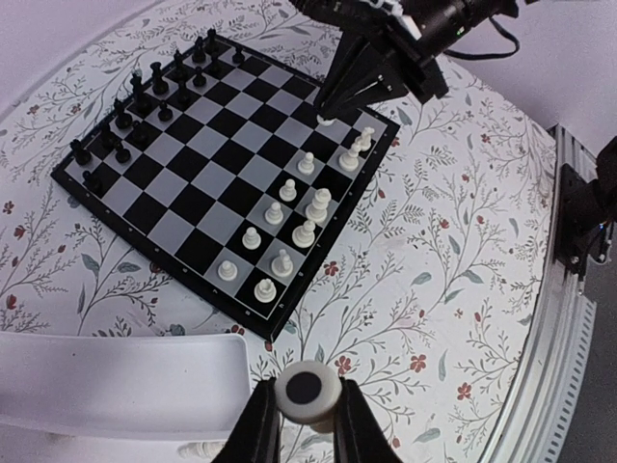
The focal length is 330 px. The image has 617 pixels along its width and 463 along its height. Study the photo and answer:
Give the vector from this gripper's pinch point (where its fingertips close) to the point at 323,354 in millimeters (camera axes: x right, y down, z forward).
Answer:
(15, 58, 174)

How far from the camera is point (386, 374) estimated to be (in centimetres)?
26.8

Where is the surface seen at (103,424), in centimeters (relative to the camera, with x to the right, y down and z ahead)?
(-17.0, 16.6, 20.6)

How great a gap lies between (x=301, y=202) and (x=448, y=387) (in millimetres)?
229

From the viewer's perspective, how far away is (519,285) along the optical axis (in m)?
0.329

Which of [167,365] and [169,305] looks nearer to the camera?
[167,365]

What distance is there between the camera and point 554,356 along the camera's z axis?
0.299 metres

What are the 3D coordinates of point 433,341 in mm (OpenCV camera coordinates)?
(122, 111, 287)

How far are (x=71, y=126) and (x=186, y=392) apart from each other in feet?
1.052

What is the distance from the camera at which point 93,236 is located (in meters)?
0.270

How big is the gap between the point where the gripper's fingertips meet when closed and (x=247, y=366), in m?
0.176

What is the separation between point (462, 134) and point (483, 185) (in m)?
0.081

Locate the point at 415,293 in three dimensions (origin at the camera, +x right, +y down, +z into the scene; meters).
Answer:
(0.107, 0.065, 0.304)

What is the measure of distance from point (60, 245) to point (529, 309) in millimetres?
514

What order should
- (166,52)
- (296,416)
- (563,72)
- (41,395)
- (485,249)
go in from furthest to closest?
(563,72)
(166,52)
(485,249)
(41,395)
(296,416)

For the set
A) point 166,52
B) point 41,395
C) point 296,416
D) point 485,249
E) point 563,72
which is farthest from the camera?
point 563,72

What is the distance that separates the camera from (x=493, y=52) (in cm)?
45.5

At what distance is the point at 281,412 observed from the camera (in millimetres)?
78

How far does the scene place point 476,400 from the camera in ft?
0.882

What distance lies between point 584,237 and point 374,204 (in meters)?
0.350

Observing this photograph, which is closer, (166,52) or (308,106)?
(308,106)

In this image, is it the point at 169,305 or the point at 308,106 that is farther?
the point at 308,106

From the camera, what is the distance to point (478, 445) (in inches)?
9.82

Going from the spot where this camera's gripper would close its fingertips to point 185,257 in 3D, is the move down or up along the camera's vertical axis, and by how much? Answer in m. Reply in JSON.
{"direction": "up", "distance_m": 0.026}

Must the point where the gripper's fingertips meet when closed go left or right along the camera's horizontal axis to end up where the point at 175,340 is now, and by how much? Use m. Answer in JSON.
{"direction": "left", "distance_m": 0.106}

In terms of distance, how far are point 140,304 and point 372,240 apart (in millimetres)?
225

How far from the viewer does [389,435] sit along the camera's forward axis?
0.246 meters
